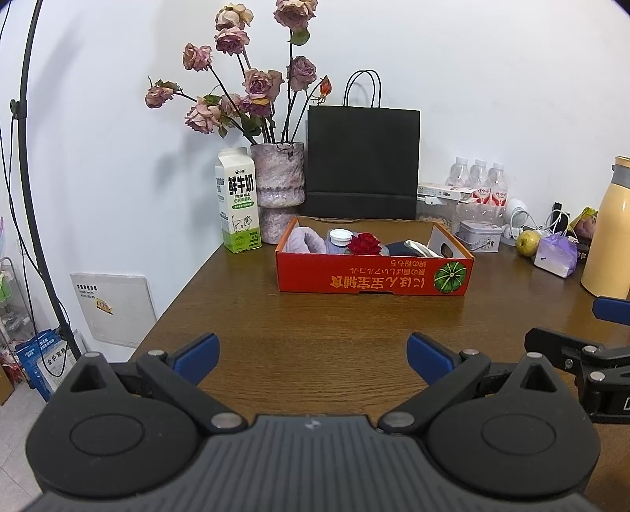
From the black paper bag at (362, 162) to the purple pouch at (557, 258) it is 52.1 cm.
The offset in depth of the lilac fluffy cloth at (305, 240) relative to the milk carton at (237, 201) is -10.5 cm.
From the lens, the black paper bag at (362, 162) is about 61.9 cm away.
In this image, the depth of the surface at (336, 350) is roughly 35.2 cm.
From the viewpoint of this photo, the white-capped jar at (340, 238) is 50.8 cm away.
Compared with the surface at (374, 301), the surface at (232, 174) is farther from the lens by 13.1 cm.
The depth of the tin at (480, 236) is 63.7 cm.
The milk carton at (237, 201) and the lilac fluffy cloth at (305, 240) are 20.7 cm apart.
